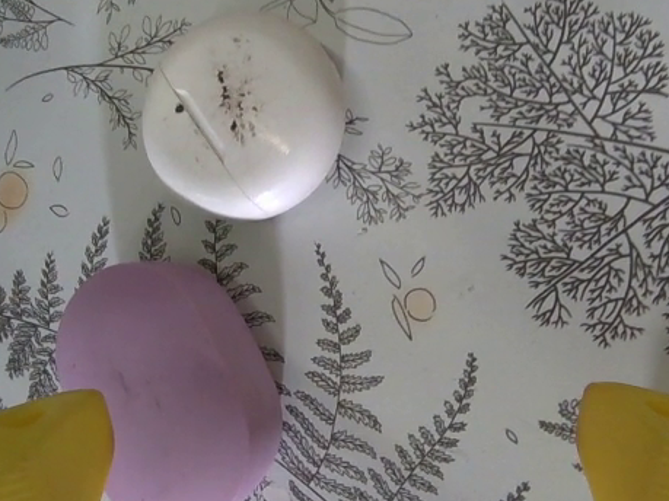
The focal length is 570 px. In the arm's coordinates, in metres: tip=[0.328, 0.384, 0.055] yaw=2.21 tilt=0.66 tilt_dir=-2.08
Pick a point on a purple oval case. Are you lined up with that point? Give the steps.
Purple oval case: pixel (171, 409)
Spot straight below the gripper: (394, 379)
Gap right in the picture ≈ -0.043 m
Gap up in the picture ≈ -0.004 m
Picture right, in the arm's axes = (cos(yaw), sin(yaw)) = (cos(2.21), sin(2.21)) = (-0.597, 0.803)
Picture up, in the arm's axes = (-sin(yaw), cos(yaw)) = (-0.803, -0.597)
Move = gap right × picture right + gap up × picture up = -0.043 × (-0.597, 0.803) + (-0.004) × (-0.803, -0.597) = (0.029, -0.032) m
New position = tip + move = (0.328, 0.384) + (0.029, -0.032) = (0.357, 0.352) m
Distance to move = √(0.029² + (-0.032)²) = 0.043 m
Lined up (within 0.02 m)? 0.043 ≥ 0.02, so no
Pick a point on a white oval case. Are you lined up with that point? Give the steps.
White oval case: pixel (244, 112)
Spot straight below the gripper: (394, 379)
Gap right in the picture ≈ -0.027 m
Gap up in the picture ≈ 0.059 m
Picture right, in the arm's axes = (cos(yaw), sin(yaw)) = (cos(2.21), sin(2.21)) = (-0.597, 0.803)
Picture up, in the arm's axes = (-sin(yaw), cos(yaw)) = (-0.803, -0.597)
Move = gap right × picture right + gap up × picture up = -0.027 × (-0.597, 0.803) + 0.059 × (-0.803, -0.597) = (-0.031, -0.057) m
New position = tip + move = (0.328, 0.384) + (-0.031, -0.057) = (0.297, 0.327) m
Distance to move = √((-0.031)² + (-0.057)²) = 0.065 m
Lined up (within 0.02 m)? 0.065 ≥ 0.02, so no
